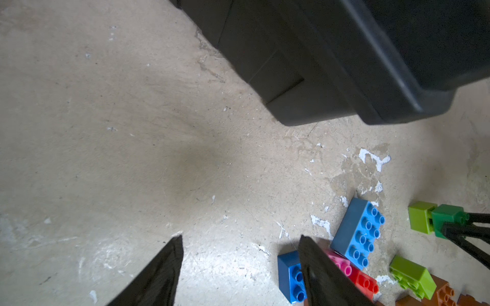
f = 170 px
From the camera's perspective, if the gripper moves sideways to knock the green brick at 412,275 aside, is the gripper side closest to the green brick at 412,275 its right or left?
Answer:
right
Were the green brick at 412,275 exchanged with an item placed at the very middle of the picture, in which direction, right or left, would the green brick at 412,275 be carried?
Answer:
left
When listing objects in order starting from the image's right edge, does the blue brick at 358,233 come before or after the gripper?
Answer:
before
